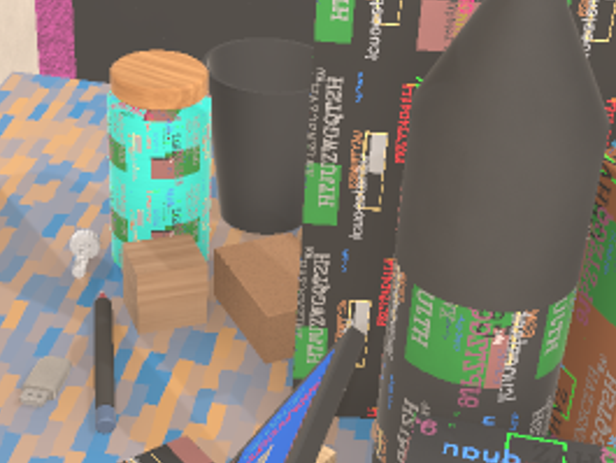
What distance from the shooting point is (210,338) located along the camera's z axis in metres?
0.792

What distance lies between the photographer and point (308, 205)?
660 millimetres

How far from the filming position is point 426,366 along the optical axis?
58.8 cm

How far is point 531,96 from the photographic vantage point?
0.518 m

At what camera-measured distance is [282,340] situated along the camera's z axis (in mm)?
768
